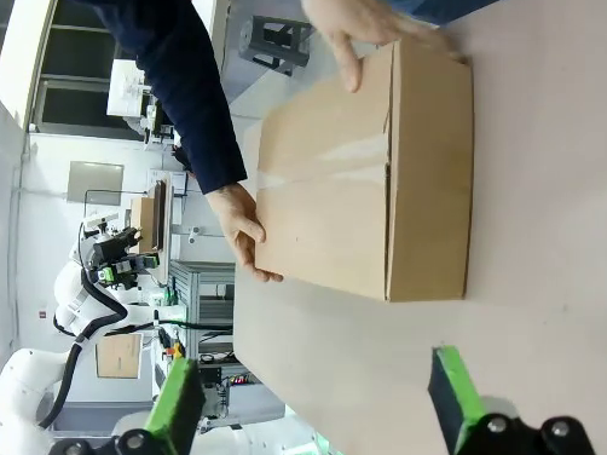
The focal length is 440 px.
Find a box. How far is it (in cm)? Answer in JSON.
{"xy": [375, 194], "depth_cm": 38.9}
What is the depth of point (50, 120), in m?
4.554
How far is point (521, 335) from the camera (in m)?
0.356
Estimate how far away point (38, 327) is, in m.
4.648
